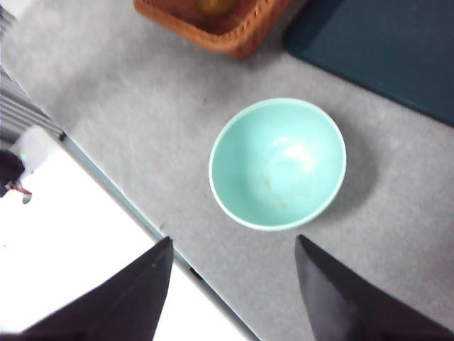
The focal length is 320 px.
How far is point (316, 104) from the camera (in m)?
0.339
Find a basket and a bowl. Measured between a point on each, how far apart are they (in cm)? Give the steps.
Basket: at (235, 35), depth ≈ 32.7 cm
Bowl: at (278, 156), depth ≈ 33.5 cm
Offset in the image plane ≈ 13.1 cm
Depth offset = 33.5 - 32.7 = 0.8 cm
Straight-line distance = √(offset in the image plane² + depth offset²) = √(13.1² + 0.8²) = 13.1 cm
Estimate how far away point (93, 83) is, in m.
0.480
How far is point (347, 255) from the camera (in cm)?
28.2
